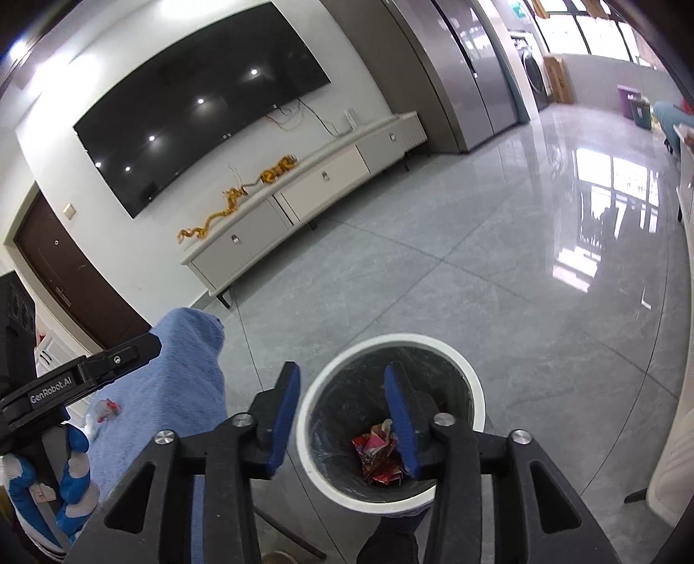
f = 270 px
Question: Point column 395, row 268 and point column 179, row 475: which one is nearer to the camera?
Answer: Point column 179, row 475.

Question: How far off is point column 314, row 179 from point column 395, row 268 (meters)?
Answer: 0.816 m.

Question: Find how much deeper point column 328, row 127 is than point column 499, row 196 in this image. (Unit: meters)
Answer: 0.563 m.

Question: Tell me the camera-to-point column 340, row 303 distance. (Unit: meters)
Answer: 1.037 m.

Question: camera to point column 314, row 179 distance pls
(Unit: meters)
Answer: 1.448 m.

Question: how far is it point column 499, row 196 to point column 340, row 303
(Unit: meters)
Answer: 0.899 m.

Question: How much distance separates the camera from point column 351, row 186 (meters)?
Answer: 1.566 m.

